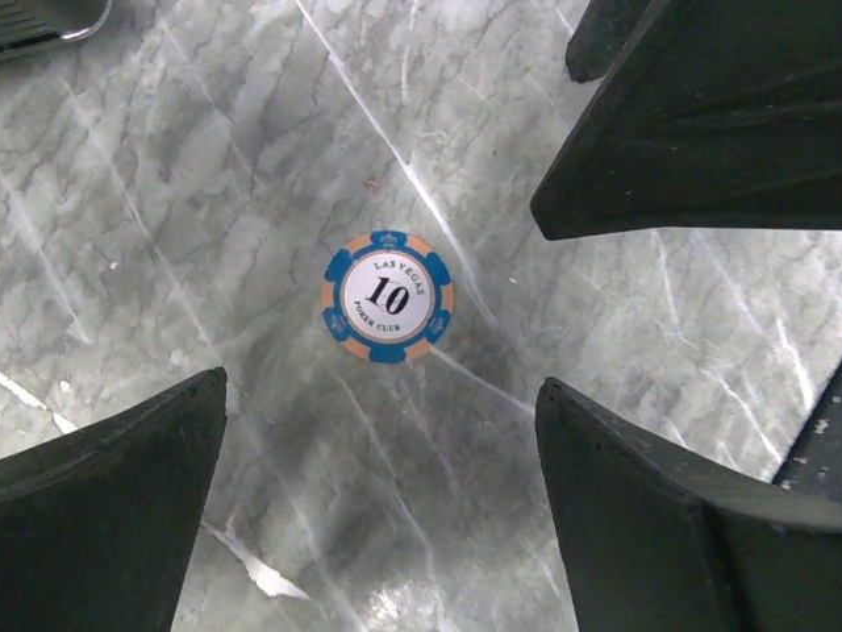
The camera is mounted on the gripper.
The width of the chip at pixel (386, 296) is 4.0 cm.
